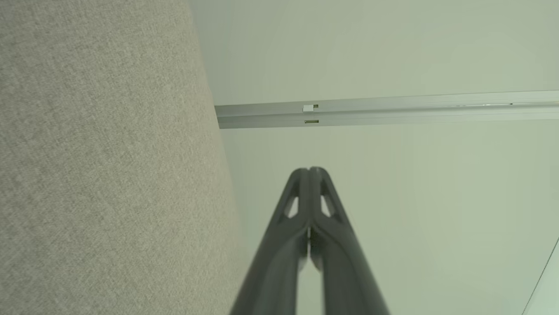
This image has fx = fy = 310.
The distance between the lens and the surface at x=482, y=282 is 959 millimetres.
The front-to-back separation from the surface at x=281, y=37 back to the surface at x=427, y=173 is 135 millimetres.
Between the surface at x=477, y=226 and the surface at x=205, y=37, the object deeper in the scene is the surface at x=477, y=226.
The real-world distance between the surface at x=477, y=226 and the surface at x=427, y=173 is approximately 254 millimetres.
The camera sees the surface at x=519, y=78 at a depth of 636 millimetres.
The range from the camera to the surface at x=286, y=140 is 801 millimetres.
